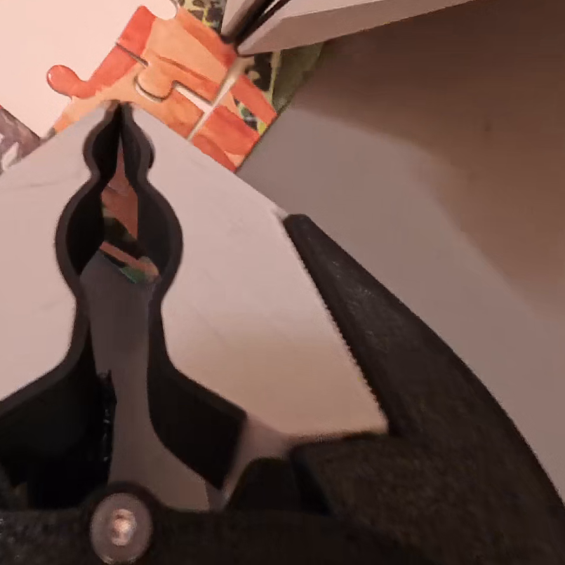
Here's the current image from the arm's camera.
**Question:** which of the point at x=251, y=120 and the point at x=192, y=234 does the camera see from farther away
Return JSON.
**Answer:** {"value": "point at x=251, y=120"}

**Question:** which of the point at x=262, y=144 and the point at x=5, y=353 does the camera see from farther away
Return JSON.
**Answer:** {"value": "point at x=262, y=144"}

**Question:** what depth is the point at x=140, y=562 at
Measure in inches. Return JSON.
**Answer:** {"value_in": 2.2}

**Question:** I need the actual distance from the point at x=262, y=144 to the point at x=251, y=120, not the on-screen one. Measure in inches. Return JSON.
**Answer:** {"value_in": 0.3}

